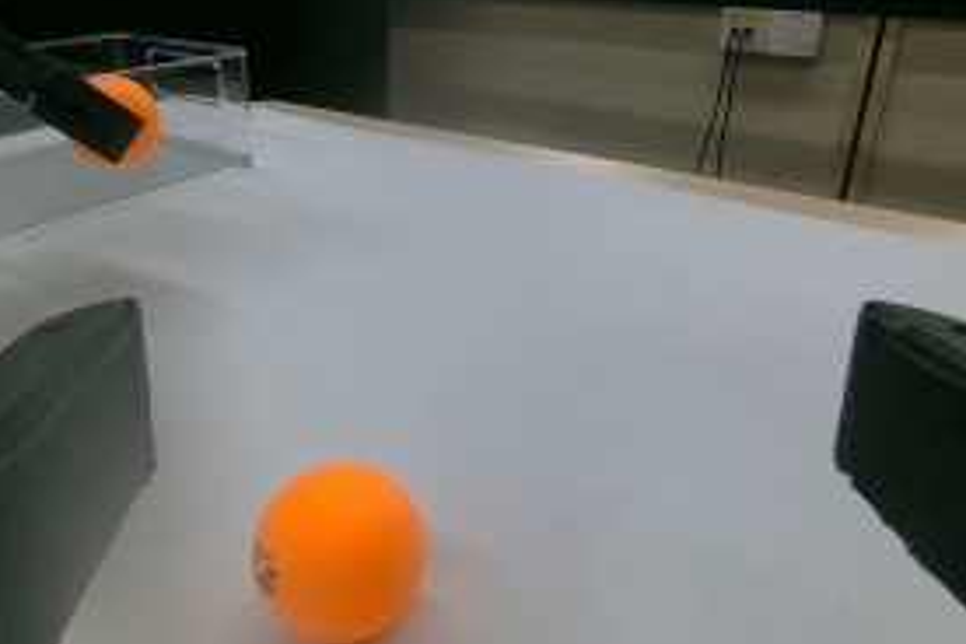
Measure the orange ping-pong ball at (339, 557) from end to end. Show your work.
Physical size ≈ 3.8 cm
Edges: (339, 463), (339, 642)
Size in pixels = 642 - 463 = 179 px
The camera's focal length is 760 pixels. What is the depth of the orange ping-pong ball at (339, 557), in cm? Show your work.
Depth = focal length × physical size / size in pixels = 760 × 3.8 / 179 = 16.1 cm
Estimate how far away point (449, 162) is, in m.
0.523
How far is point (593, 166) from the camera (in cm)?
59.0
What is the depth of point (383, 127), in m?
0.673
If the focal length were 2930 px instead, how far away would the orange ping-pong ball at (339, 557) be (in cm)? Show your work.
Depth = focal length × physical size / size in pixels = 2930 × 3.8 / 179 = 62.2 cm
